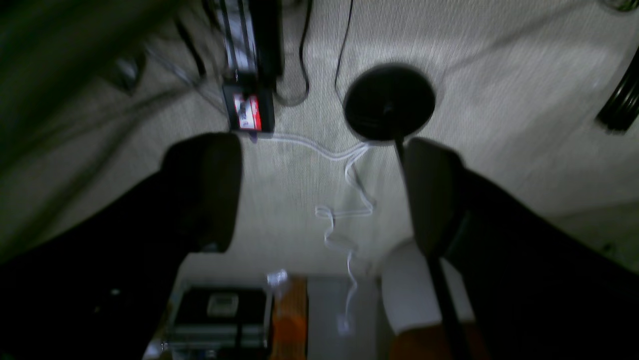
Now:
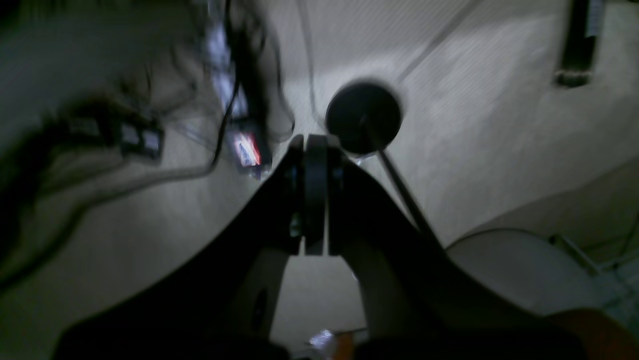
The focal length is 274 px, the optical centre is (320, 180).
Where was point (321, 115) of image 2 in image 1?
[343, 88]
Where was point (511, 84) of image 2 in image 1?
[555, 109]
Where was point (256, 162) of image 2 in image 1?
[256, 126]
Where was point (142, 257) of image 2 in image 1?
[106, 189]
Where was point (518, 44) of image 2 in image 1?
[586, 69]
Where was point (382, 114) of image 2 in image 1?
[410, 108]
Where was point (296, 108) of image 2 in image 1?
[315, 73]
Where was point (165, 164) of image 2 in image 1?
[143, 101]
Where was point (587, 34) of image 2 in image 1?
out of view
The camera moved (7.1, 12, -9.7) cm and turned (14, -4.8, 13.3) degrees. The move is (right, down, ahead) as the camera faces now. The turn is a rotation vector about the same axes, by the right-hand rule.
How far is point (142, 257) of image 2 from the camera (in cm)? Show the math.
Match in image 1: (106, 189)
Lens distortion: small
With the camera's turn undone = (106, 189) rotated by (-14, 4.8, -13.3) degrees = (145, 302)
Disparity in y = 302 − 257 = 45 px
Pixels from centre = 302 − 180 = 122 px
Depth = (focal length × move down − pixels from centre × move ahead) / disparity = (274 × 12 − 122 × (-9.7)) / 45 = (3288 − (-1183.4)) / 45 = 4471.4 / 45 = 99.4 cm
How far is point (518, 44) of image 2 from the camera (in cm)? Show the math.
Match in image 1: (586, 69)
Lens distortion: small
With the camera's turn undone = (586, 69) rotated by (-14, 4.8, -13.3) degrees = (580, 77)
Disparity in x = 580 − 518 = 62 px
Pixels from centre = 580 − 320 = 260 px
Depth = (focal length × move right − pixels from centre × move ahead) / disparity = (274 × 7.1 − 260 × (-9.7)) / 62 = (1945.4 − (-2522)) / 62 = 4467.4 / 62 = 72.1 cm
